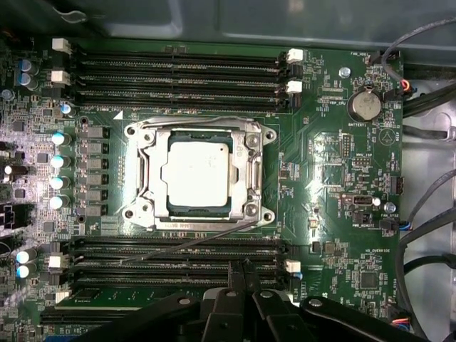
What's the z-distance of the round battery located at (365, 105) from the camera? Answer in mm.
192 millimeters
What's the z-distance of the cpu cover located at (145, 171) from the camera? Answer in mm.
186 millimeters
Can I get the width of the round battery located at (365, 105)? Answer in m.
0.025 meters
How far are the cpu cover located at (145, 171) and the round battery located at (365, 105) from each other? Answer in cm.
15.6 centimeters
